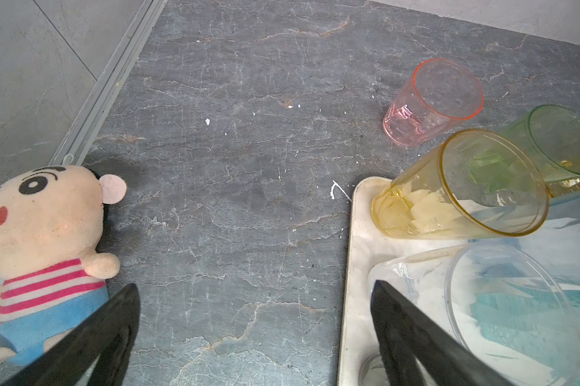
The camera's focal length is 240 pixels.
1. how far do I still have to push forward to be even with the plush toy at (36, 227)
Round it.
10 centimetres
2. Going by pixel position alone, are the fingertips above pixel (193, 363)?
yes
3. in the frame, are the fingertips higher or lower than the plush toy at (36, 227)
lower
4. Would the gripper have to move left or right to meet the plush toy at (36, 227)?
left
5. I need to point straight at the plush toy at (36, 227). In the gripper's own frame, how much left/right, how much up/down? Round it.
left by 20 centimetres, then down by 5 centimetres
